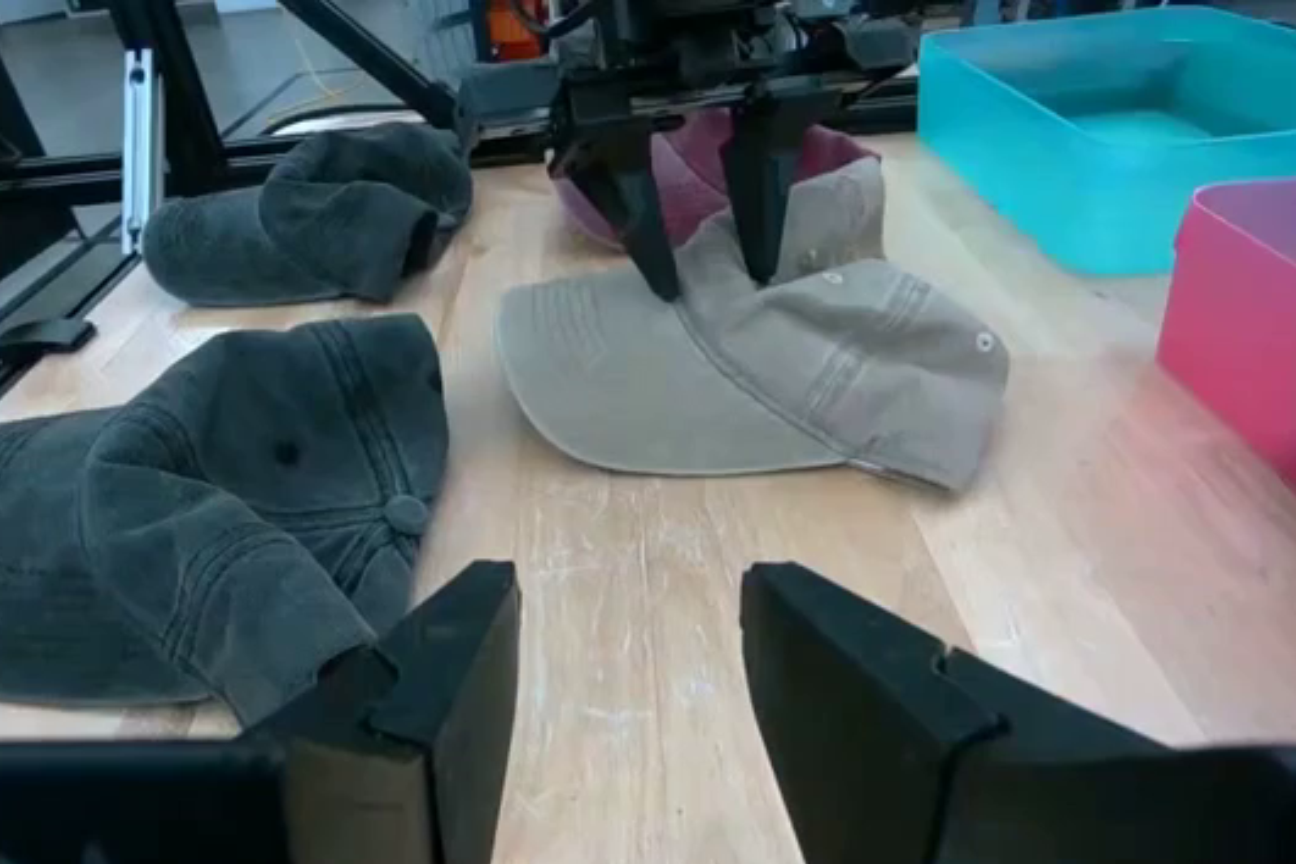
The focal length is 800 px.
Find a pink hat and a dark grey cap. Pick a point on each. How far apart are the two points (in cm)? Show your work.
Pink hat: at (687, 162), depth ≈ 46.1 cm
Dark grey cap: at (350, 218), depth ≈ 44.9 cm
Gap in the image plane ≈ 19.5 cm
Depth gap = 46.1 - 44.9 = 1.2 cm
Distance = sqrt(gap in the image plane^2 + depth gap^2) = sqrt(19.5^2 + 1.2^2) = 19.5 cm
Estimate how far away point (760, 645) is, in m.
0.097
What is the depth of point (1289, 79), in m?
0.450
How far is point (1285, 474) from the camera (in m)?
0.273
